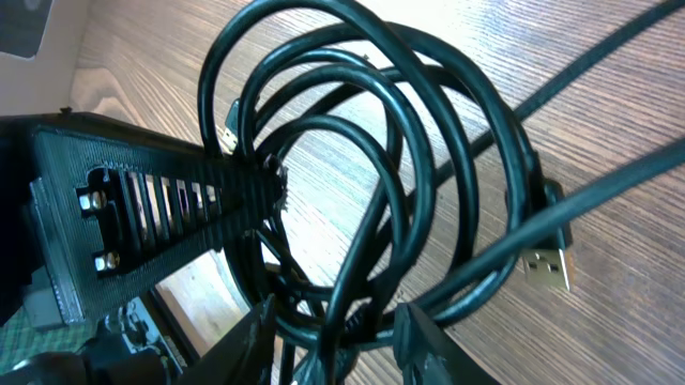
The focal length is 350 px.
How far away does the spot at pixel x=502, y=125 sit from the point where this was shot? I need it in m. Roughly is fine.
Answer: 0.09 m
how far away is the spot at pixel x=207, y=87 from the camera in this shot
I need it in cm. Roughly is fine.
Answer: 12 cm
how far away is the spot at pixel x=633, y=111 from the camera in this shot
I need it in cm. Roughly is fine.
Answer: 17 cm
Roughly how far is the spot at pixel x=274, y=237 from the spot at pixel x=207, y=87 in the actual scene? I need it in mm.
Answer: 63 mm
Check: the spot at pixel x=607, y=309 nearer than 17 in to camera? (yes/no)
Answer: yes
